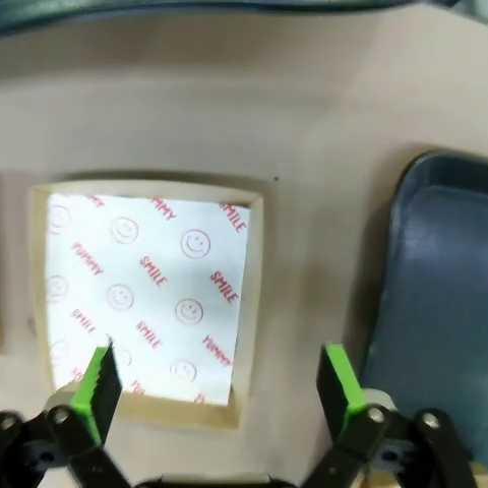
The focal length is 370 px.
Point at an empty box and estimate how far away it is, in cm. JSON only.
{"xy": [147, 289], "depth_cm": 22.6}
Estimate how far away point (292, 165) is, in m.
0.201
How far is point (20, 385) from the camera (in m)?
0.265
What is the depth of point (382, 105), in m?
0.187
